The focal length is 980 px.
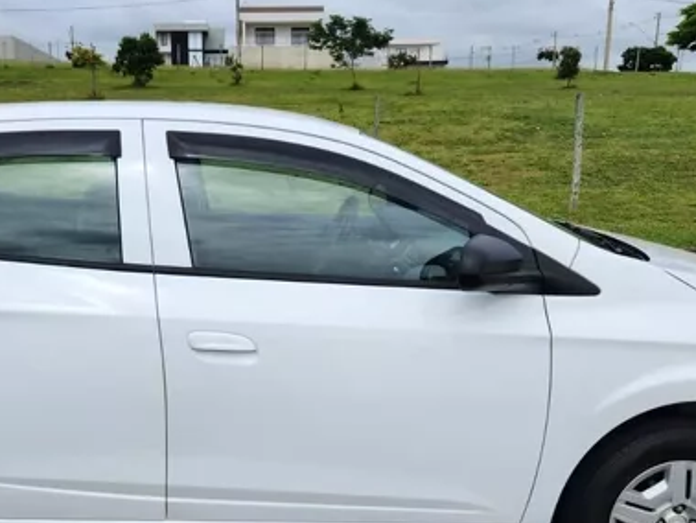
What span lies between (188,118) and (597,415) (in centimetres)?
166

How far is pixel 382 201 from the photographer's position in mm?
3270

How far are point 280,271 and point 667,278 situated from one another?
1.31 metres

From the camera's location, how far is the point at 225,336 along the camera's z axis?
3004 millimetres

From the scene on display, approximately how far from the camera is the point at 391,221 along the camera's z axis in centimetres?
326

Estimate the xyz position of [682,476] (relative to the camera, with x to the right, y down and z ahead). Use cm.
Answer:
(109, 71, 328)

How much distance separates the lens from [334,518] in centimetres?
318

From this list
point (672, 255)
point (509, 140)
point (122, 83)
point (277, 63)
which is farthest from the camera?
point (277, 63)

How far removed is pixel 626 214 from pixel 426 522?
11105mm

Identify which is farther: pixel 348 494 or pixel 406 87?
pixel 406 87

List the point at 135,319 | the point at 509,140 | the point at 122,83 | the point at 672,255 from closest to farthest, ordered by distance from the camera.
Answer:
the point at 135,319, the point at 672,255, the point at 509,140, the point at 122,83

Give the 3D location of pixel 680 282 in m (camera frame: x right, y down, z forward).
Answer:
(1.11, 0.08, 3.42)

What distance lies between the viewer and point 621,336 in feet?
10.6

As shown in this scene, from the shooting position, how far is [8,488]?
305cm

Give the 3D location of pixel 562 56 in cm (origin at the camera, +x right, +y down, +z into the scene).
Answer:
(841, -808, 4051)

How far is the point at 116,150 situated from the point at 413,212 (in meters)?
0.99

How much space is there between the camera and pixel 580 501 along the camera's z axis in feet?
10.7

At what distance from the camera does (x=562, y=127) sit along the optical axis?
72.4 ft

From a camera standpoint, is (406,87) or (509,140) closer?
(509,140)

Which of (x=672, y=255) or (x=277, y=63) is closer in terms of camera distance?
(x=672, y=255)

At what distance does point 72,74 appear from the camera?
44.0 m

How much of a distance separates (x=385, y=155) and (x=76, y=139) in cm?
103

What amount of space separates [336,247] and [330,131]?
1.39ft
